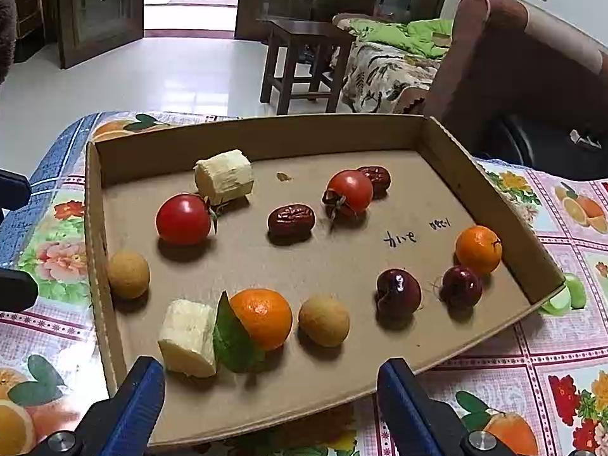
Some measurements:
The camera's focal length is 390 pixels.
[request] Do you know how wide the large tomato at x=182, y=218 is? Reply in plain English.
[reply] I'd put it at 3.3 centimetres.
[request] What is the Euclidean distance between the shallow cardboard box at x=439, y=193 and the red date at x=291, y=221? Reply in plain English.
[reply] roughly 15.5 centimetres
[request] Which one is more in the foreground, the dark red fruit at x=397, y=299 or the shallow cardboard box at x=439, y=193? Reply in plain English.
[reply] Closer: the dark red fruit
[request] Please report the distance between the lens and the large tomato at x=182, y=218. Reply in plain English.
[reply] It's about 22.1 centimetres away.
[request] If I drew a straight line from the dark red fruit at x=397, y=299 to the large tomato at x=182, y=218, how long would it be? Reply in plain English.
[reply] Best guess: 13.2 centimetres.
